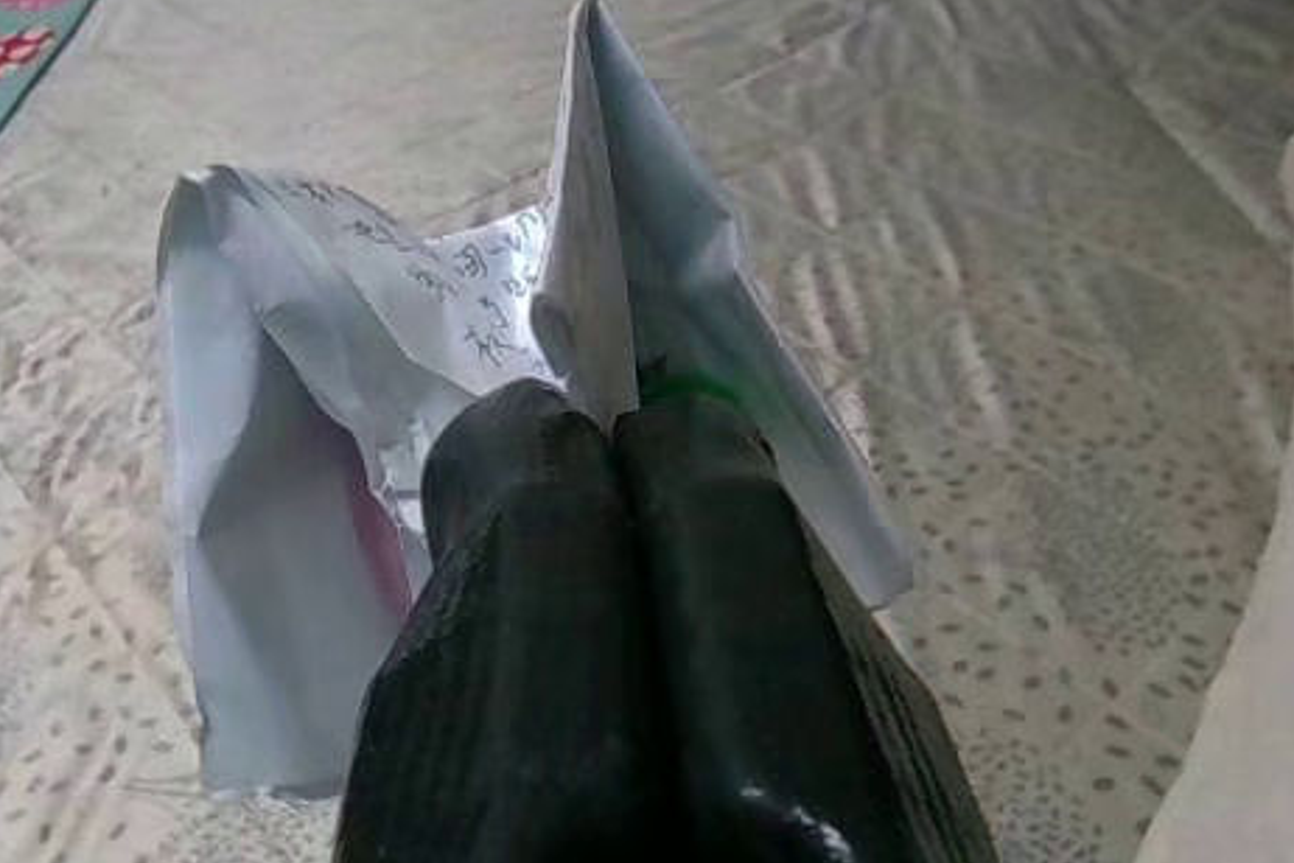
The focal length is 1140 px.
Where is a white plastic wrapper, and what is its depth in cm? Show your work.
Pixel: (331, 334)
Endpoints: (168, 490), (752, 294)
Span in pixels = sqrt((752 - 168)^2 + (490 - 294)^2) = 616 px
Physical span: about 6.5 cm
Depth = focal length * physical span / span in pixels = 1140 * 6.5 / 616 = 12.0 cm
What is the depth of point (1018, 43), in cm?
88.9
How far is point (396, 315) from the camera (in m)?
0.119
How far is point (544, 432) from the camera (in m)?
0.094
